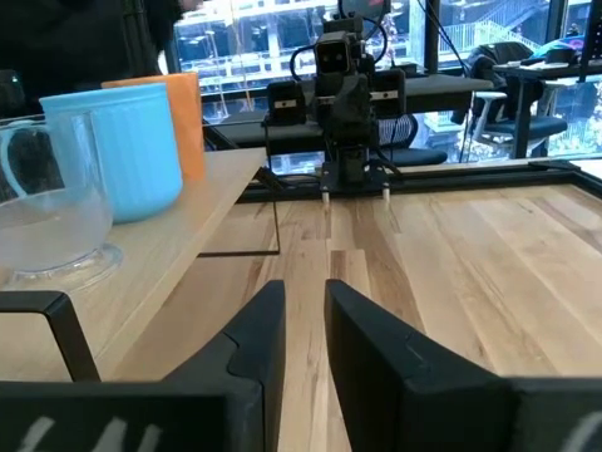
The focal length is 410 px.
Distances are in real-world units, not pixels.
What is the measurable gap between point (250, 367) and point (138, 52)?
754 millimetres

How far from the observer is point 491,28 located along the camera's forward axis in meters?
3.440

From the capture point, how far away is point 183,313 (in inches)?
17.30

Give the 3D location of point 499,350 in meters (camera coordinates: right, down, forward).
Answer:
(0.165, 0.104, 0.351)

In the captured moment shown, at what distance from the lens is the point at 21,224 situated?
18.6 cm

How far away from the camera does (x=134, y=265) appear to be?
0.224 meters

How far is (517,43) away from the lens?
3435 millimetres

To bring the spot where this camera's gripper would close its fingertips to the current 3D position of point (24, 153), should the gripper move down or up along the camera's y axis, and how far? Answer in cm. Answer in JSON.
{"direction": "up", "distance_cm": 5.2}

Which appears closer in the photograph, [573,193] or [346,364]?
[346,364]

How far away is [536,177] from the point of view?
73.2cm

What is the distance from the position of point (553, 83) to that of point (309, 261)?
2947 mm

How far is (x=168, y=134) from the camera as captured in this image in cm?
29.1

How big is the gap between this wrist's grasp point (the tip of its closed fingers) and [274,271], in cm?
40.7

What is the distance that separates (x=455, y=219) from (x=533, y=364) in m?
0.312

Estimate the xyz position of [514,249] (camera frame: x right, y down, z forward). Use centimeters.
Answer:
(26.0, 2.9, 51.7)

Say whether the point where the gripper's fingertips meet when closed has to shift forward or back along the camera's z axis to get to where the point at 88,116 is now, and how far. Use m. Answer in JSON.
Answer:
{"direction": "forward", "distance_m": 0.090}

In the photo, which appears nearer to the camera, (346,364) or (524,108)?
(346,364)

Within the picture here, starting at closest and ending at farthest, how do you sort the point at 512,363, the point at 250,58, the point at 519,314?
the point at 512,363 → the point at 519,314 → the point at 250,58

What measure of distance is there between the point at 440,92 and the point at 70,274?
1057mm

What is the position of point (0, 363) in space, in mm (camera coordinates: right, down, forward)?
(-115, 53, 146)

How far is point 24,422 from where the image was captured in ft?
0.109

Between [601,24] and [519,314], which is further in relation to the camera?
[601,24]

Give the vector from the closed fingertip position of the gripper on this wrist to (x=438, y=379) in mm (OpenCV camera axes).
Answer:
(18, 3, -49)

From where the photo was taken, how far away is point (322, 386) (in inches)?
12.92

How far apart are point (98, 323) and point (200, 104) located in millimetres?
275

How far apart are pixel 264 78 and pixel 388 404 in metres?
4.143

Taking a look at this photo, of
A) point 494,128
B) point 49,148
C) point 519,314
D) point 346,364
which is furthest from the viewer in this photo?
point 494,128
